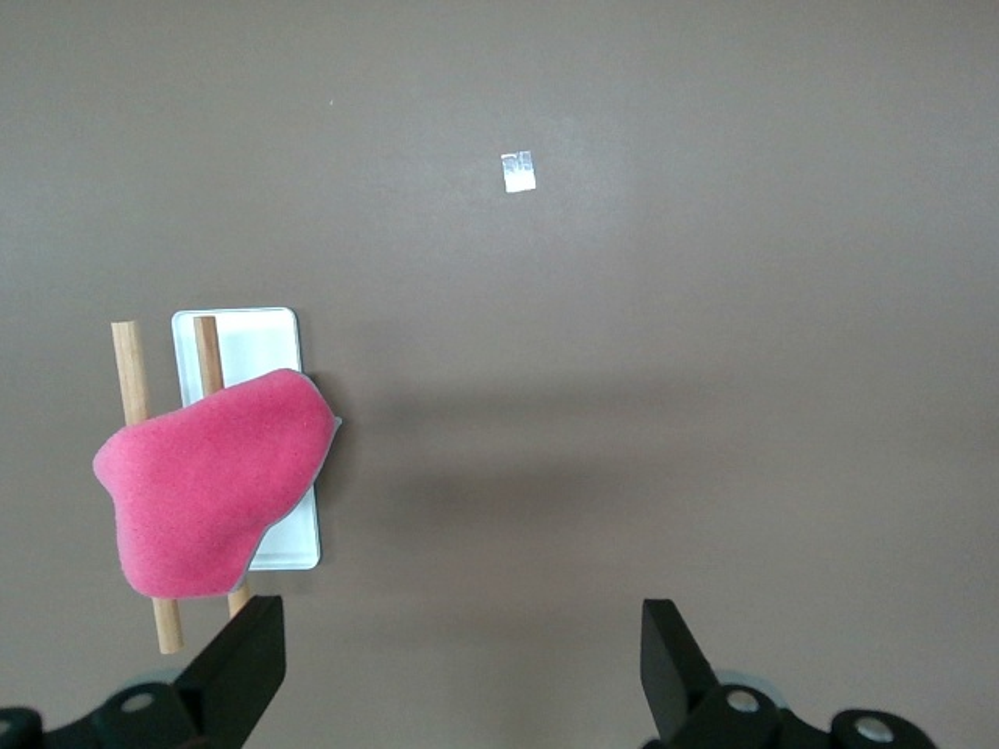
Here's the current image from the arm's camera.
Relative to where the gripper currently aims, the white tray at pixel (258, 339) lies 7.9 inches to the left and 2.6 inches up.
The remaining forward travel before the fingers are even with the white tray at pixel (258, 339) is 14.1 inches.
